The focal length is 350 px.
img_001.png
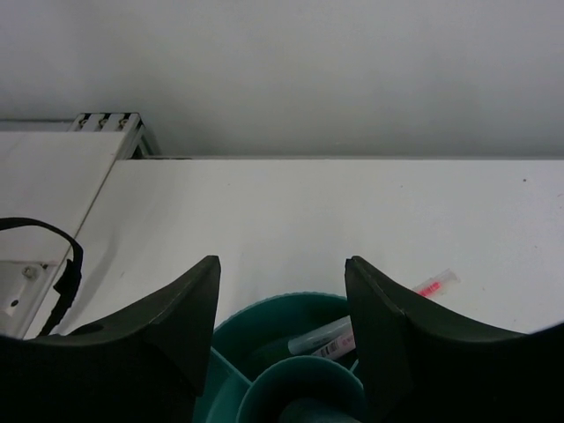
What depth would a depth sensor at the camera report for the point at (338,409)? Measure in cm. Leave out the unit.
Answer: 17
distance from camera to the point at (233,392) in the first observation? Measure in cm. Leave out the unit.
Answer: 22
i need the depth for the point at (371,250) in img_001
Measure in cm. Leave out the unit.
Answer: 33
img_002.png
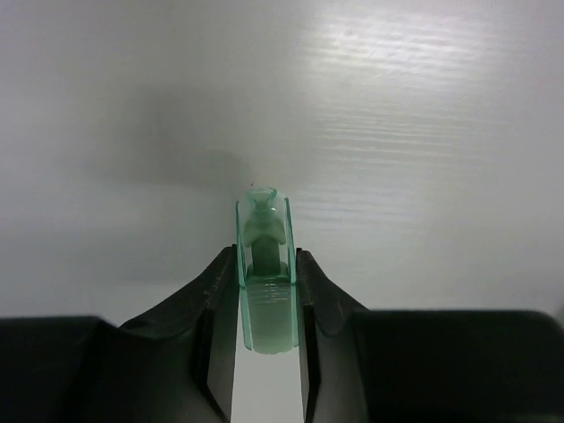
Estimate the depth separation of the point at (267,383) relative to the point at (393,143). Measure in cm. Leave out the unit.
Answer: 7
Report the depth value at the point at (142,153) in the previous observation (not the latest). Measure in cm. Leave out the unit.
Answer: 50
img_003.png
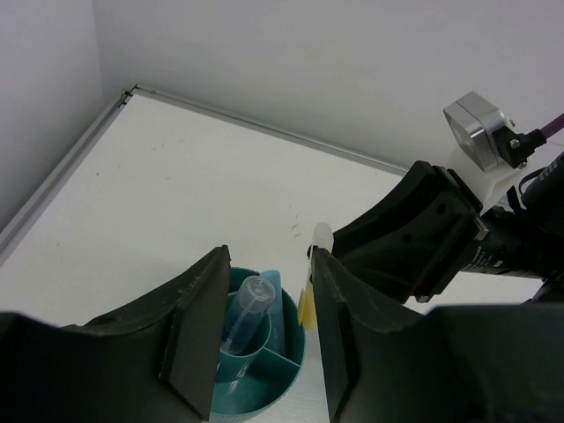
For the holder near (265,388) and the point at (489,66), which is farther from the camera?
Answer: point at (489,66)
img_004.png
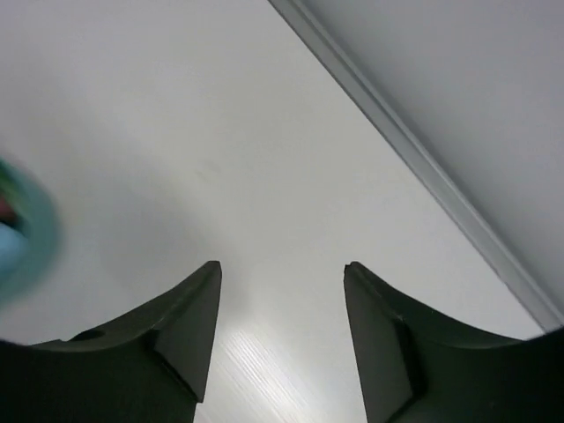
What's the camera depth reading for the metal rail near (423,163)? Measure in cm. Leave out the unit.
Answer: 50
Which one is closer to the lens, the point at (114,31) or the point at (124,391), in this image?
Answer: point at (124,391)
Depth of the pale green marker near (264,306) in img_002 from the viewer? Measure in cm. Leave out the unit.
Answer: 14
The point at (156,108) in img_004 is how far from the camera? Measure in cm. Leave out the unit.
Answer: 41
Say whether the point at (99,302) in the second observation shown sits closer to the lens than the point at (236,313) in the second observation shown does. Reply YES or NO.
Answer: NO.
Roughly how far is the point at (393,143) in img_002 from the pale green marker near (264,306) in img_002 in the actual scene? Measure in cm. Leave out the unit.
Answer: 10
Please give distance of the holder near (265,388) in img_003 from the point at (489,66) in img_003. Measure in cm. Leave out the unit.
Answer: 64
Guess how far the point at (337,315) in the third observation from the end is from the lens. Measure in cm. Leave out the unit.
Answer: 8
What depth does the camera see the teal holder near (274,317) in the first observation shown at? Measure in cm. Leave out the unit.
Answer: 22
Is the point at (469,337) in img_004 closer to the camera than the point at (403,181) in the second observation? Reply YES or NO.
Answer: YES.
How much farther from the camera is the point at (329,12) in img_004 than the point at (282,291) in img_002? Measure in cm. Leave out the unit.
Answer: 37
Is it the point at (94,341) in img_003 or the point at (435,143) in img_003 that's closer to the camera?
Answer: point at (94,341) in img_003
